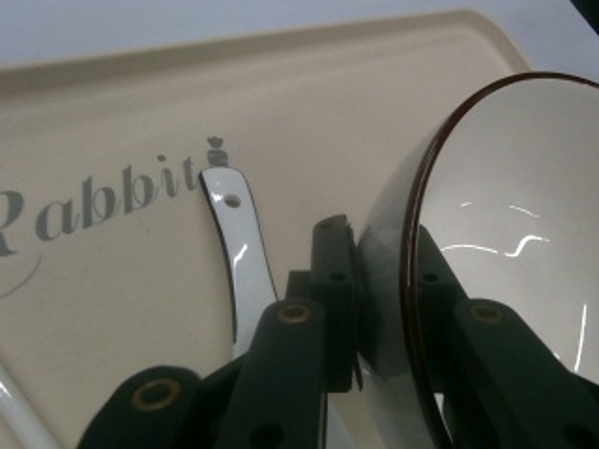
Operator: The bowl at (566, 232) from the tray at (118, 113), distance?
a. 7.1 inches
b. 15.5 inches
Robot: a
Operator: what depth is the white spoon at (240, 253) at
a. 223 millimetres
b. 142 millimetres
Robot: b
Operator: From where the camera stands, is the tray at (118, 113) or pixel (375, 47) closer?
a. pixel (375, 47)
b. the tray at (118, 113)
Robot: b
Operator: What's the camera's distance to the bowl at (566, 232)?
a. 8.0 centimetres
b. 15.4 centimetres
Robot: b
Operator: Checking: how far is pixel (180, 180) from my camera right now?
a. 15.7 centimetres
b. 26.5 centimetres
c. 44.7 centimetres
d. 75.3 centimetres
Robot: a
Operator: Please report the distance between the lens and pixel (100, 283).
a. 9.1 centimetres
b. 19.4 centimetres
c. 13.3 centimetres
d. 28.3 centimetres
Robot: c
